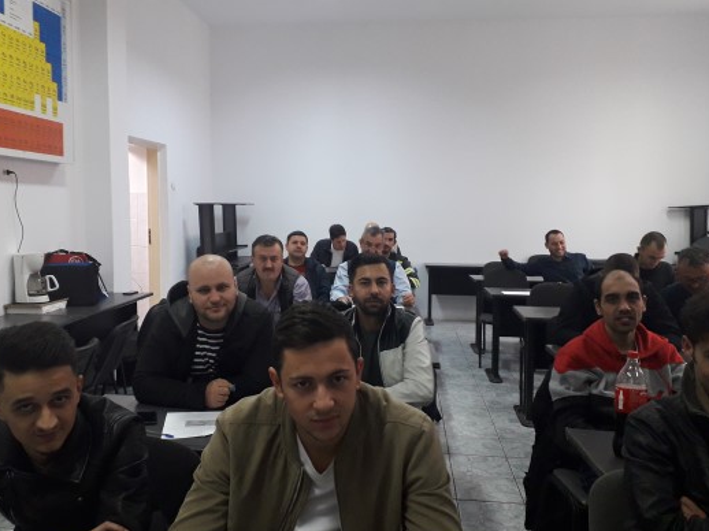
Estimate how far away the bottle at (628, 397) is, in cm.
199.0
